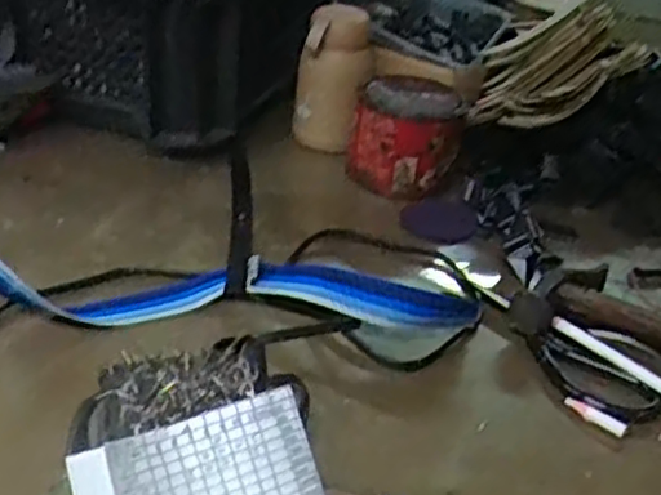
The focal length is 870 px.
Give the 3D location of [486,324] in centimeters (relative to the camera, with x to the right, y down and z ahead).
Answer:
(12.0, 5.9, 66.8)

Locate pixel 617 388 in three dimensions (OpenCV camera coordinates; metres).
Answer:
(0.199, 0.098, 0.599)

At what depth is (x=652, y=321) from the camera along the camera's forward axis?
2.009 ft

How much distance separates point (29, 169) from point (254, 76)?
314 millimetres

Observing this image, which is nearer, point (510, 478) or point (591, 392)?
point (510, 478)

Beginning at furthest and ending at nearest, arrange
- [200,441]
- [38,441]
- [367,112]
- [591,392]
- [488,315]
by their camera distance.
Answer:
1. [367,112]
2. [488,315]
3. [591,392]
4. [38,441]
5. [200,441]

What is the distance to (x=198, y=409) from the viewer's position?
1.265ft

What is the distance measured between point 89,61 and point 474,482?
21.85 inches

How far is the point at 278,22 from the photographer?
1.003m

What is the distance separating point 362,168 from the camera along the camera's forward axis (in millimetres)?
831

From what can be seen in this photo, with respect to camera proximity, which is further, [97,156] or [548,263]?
[97,156]

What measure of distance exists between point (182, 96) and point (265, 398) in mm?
495

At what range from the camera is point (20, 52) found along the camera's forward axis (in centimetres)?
85.9

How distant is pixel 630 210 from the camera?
31.43 inches

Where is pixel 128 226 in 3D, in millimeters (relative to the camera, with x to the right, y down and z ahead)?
(-172, -18, 741)

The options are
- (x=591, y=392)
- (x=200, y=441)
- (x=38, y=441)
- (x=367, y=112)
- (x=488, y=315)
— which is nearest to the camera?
(x=200, y=441)

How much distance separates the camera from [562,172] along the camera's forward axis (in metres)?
0.863

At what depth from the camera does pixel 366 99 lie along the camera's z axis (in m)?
0.823

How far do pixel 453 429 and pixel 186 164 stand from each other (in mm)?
394

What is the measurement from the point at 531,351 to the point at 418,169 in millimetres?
243

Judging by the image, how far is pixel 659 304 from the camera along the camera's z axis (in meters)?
0.744

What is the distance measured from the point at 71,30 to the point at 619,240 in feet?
1.821

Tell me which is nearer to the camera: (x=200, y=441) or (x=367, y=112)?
(x=200, y=441)
